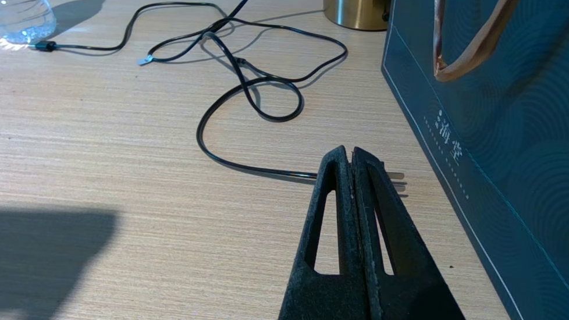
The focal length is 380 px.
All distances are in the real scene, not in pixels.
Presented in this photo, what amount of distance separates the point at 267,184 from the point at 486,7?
0.181 metres

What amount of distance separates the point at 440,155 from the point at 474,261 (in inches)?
3.14

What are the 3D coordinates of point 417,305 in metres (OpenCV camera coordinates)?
(0.026, 0.028, 0.069)

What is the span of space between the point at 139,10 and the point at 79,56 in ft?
0.378

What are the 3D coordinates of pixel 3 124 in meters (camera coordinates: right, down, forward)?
(-0.248, -0.031, 0.357)

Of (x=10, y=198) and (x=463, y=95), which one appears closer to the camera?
(x=463, y=95)

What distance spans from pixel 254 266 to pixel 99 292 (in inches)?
3.60

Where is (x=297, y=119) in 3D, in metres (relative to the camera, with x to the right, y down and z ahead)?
(0.012, -0.036, 0.335)

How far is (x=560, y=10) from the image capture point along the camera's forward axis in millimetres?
146

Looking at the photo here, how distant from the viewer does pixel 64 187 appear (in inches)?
11.65

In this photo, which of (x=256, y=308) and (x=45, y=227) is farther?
(x=45, y=227)

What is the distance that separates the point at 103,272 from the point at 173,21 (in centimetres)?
34.6

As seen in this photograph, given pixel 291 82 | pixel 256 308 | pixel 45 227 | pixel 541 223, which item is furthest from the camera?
pixel 291 82

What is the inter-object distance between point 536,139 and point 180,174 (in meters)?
0.238

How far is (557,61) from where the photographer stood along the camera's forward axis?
15.0cm

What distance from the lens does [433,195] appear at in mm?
267

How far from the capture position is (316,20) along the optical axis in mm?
464

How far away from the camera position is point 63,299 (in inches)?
8.97

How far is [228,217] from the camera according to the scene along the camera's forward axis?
0.264 meters

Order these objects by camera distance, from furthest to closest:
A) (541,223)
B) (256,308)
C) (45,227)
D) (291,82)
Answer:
1. (291,82)
2. (45,227)
3. (256,308)
4. (541,223)

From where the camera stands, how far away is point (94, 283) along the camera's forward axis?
23.4 centimetres

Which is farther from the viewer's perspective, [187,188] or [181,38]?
[181,38]

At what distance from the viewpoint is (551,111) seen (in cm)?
15.5
